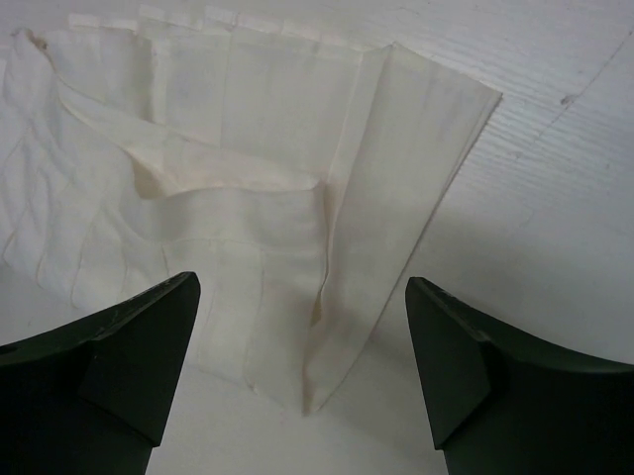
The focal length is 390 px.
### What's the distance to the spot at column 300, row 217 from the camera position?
approx. 23.5 cm

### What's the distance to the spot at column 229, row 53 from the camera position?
approx. 24.6 cm

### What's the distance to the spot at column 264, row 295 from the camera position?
approx. 25.1 cm

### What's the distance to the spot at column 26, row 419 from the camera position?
approx. 6.3 cm

